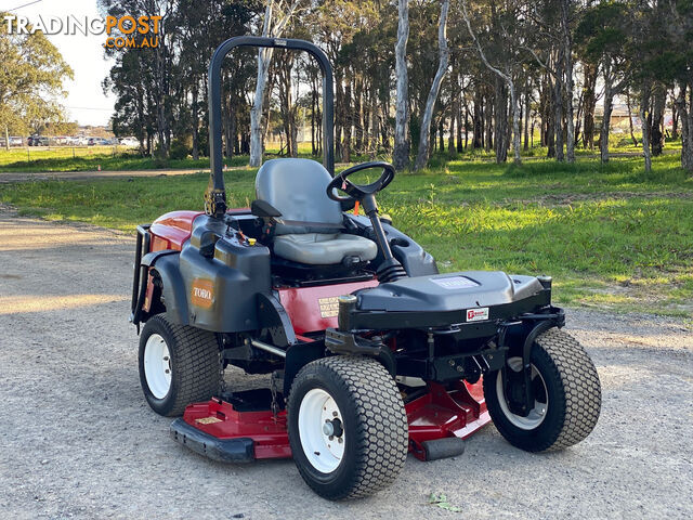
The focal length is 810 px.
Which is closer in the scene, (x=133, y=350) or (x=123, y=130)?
(x=133, y=350)

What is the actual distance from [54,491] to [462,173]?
1068 inches

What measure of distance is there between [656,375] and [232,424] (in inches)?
125

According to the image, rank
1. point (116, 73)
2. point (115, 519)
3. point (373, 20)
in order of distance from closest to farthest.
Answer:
point (115, 519), point (373, 20), point (116, 73)

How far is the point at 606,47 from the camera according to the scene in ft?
94.1

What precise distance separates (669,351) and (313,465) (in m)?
3.80

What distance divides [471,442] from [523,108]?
197 ft

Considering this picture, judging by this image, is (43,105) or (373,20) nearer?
(373,20)

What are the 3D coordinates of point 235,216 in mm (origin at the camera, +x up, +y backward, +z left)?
(275, -5098, 697)

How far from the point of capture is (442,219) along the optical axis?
14852 millimetres

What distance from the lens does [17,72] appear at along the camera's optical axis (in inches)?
2282

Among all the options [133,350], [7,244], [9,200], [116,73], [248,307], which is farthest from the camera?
[116,73]

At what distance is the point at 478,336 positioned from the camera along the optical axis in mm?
3840

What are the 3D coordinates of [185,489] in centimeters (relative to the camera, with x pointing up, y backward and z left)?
(-111, -392, 78)

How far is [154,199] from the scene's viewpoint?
2078 centimetres

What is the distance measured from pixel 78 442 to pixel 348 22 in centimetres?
3692

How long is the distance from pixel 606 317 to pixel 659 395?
7.95ft

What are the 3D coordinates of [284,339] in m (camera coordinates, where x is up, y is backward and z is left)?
(-0.41, -4.21, 0.32)

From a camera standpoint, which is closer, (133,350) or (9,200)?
(133,350)

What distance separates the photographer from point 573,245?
11.7 meters

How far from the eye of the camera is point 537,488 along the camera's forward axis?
3.89 meters

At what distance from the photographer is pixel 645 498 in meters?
3.78

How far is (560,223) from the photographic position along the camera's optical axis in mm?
13789
